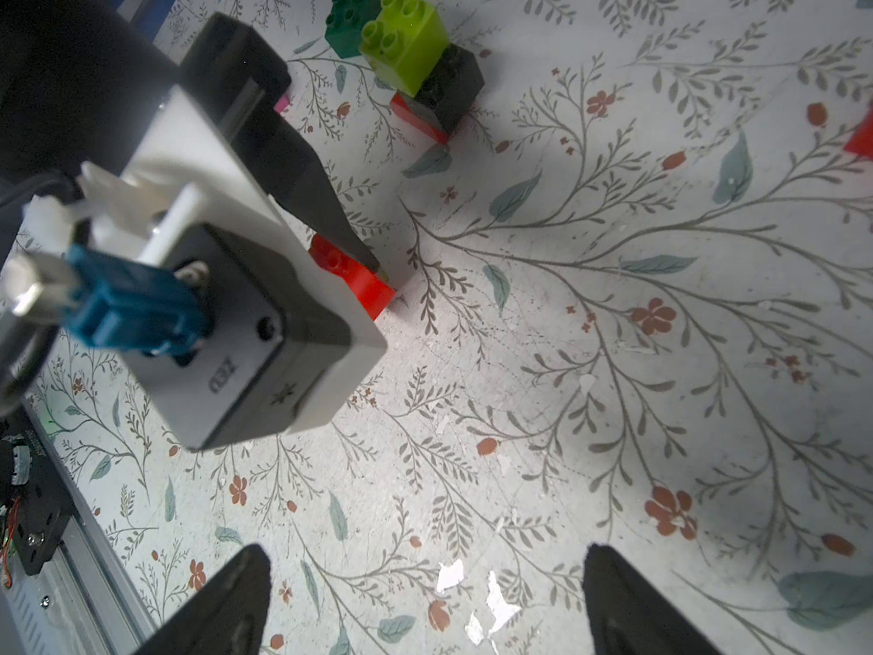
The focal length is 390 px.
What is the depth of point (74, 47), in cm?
10.9
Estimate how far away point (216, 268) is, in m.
0.075
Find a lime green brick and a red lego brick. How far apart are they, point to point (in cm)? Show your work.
Lime green brick: at (403, 45), depth ≈ 19.0 cm
Red lego brick: at (431, 130), depth ≈ 23.0 cm
Offset across the image ≈ 2.2 cm
Depth offset = 23.0 - 19.0 = 4.0 cm
Total distance = √(offset across the image² + depth offset²) = √(2.2² + 4.0²) = 4.6 cm
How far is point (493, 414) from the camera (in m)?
0.199
